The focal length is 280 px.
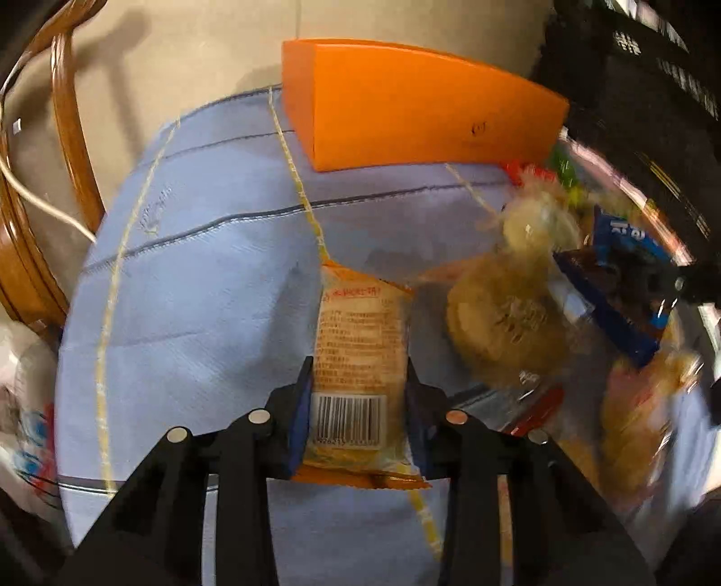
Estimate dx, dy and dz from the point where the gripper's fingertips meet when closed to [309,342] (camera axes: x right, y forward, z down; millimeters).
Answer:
(-23, 3, -13)

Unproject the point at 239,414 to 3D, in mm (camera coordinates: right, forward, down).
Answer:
(-53, 109, 52)

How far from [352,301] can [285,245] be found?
7.2 cm

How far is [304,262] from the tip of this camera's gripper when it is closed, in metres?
0.072

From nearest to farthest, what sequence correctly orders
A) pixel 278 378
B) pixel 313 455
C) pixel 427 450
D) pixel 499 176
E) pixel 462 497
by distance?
pixel 462 497 < pixel 427 450 < pixel 313 455 < pixel 278 378 < pixel 499 176

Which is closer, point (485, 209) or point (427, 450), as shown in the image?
point (427, 450)

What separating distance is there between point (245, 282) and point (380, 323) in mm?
83

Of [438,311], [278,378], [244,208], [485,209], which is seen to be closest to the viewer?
[278,378]

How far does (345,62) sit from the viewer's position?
0.458 ft

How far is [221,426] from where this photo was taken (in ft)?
0.343

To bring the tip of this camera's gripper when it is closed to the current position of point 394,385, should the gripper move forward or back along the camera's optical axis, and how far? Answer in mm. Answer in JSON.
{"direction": "back", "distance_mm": 26}

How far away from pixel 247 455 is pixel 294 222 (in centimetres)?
15.4

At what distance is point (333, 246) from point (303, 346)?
70 mm

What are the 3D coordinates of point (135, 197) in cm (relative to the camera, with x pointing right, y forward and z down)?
(-21.9, 19.5, -10.0)

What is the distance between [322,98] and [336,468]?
0.718 feet

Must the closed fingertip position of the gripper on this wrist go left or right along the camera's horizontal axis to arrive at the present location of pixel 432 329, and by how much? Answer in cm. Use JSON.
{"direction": "right", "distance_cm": 4.0}

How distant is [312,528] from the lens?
84 mm

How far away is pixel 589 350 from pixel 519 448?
14.1 cm

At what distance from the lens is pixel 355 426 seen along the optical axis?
9.7 cm

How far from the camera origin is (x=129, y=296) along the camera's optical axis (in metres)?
0.136

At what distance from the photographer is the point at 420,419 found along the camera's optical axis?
80 mm

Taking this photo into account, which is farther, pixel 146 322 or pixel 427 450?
pixel 146 322

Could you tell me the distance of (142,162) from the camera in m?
0.236

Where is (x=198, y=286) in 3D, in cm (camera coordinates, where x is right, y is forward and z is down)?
(-9.4, 14.5, -0.7)

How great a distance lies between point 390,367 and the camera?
0.355 ft

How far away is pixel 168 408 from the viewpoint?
0.342ft

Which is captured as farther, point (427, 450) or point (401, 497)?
point (401, 497)
